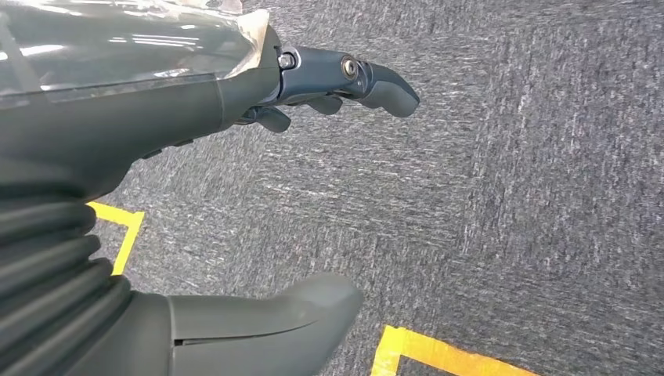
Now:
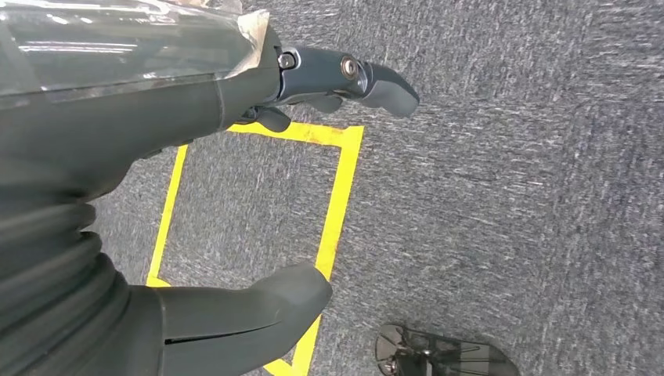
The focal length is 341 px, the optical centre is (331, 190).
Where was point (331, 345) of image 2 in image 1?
out of view
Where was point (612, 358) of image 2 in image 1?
out of view
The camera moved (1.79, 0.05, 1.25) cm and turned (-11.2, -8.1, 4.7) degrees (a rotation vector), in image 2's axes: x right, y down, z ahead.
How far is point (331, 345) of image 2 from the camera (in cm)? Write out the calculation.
In image 1: out of view, so can't triangulate
Depth: about 47.2 cm
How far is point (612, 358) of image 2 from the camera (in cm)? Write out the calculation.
In image 1: out of view, so can't triangulate
Depth: about 34.9 cm
